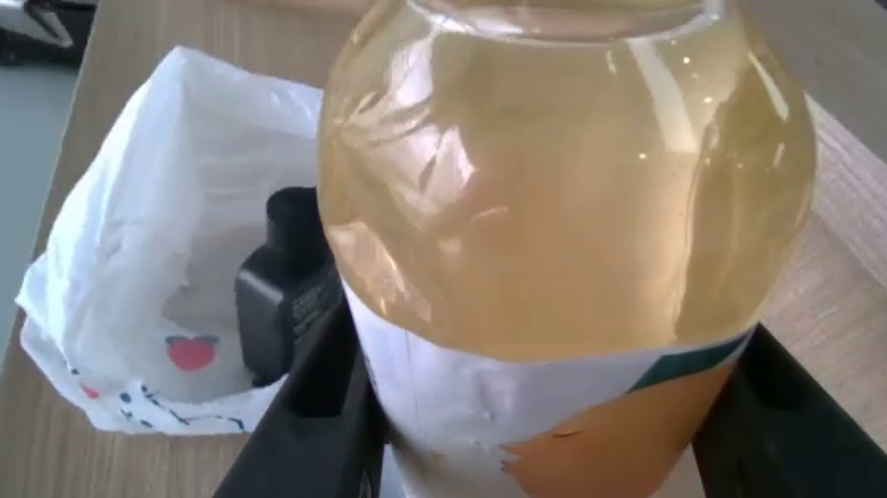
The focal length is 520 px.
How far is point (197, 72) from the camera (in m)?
0.328
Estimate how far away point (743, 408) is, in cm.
8.0
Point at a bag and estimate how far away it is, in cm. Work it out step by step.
Position in the image: (126, 294)
Edge pixels: (131, 431), (199, 53)
Size in pixels = √((199 - 131)² + (431 - 53)²) = 384 px
Actual size ≈ 23.0 cm
Depth = focal length · actual size / size in pixels = 520 · 23.0 / 384 = 31.1 cm
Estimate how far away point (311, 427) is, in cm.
7.8
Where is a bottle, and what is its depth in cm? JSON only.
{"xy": [287, 291], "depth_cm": 25.8}
